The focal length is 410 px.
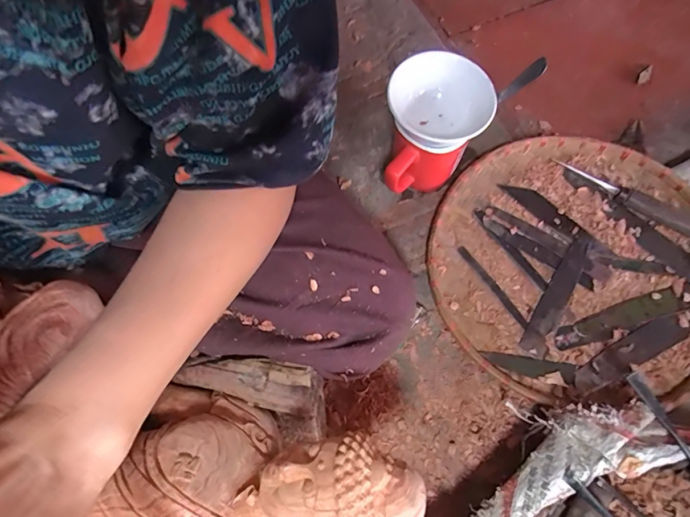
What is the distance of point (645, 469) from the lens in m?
0.306

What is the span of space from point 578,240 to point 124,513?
46.0 centimetres

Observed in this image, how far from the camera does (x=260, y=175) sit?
0.252 meters

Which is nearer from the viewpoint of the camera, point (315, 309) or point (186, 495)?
point (186, 495)

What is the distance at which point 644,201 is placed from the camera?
1.445ft

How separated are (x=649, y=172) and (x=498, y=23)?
36.5 cm

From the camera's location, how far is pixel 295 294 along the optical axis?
1.003 ft

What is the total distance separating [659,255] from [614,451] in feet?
0.753

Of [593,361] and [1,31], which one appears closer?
[1,31]

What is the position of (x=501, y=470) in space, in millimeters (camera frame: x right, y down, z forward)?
(143, 193, 374)

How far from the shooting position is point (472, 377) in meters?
0.402

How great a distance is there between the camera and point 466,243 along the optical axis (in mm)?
452

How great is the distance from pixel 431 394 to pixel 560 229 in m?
0.232

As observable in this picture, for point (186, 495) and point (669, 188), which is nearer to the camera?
point (186, 495)

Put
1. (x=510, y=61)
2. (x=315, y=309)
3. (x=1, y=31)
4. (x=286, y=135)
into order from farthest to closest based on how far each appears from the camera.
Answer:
(x=510, y=61), (x=315, y=309), (x=286, y=135), (x=1, y=31)

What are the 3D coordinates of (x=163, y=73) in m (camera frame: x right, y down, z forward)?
(-0.082, -0.084, 0.188)

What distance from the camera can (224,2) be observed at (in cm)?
17.2

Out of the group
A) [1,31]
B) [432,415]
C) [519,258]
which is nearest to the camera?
[1,31]

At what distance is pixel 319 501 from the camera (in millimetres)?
219

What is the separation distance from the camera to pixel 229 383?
311 millimetres

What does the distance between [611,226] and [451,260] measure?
17.8 cm

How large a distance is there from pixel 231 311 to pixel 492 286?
27.2cm

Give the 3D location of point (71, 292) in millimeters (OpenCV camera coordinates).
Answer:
(-190, 24, 289)
